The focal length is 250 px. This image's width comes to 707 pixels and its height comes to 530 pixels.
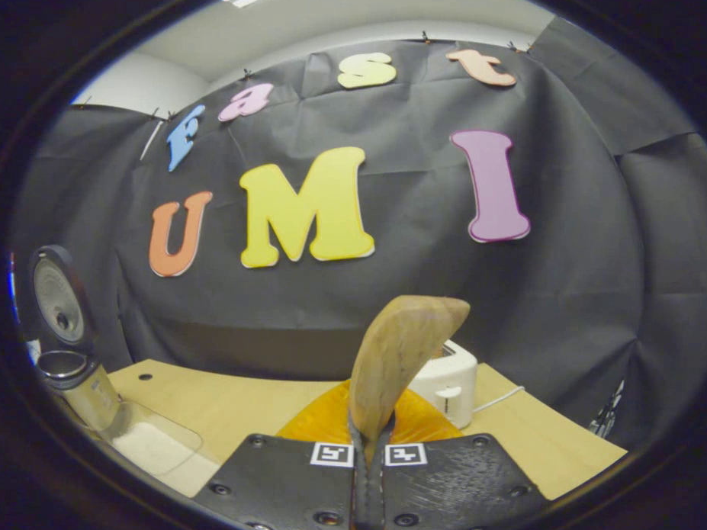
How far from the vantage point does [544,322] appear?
1.499 ft

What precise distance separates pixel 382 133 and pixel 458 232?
0.349m

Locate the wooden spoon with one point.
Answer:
[398,354]

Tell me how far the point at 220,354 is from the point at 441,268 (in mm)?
670

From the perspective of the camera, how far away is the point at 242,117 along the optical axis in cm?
68.7

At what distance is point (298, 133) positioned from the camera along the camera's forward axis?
2.046 ft

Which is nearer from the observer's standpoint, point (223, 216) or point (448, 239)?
point (448, 239)

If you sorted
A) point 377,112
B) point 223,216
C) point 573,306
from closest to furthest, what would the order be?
point 573,306
point 377,112
point 223,216

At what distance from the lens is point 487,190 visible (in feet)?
1.568

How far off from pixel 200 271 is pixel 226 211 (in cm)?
21.6

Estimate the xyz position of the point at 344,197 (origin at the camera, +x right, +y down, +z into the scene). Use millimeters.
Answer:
(-22, -178, 565)

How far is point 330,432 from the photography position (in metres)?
0.079

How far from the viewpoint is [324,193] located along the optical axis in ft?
1.896

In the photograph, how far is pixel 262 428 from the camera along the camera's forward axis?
0.358 m

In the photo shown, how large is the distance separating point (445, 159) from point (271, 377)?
0.774 meters

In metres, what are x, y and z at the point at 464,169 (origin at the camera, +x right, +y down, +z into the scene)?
(0.244, -0.251, 0.493)

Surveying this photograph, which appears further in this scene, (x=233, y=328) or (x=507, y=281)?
(x=233, y=328)

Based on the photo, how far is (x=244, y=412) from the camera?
1.368 feet
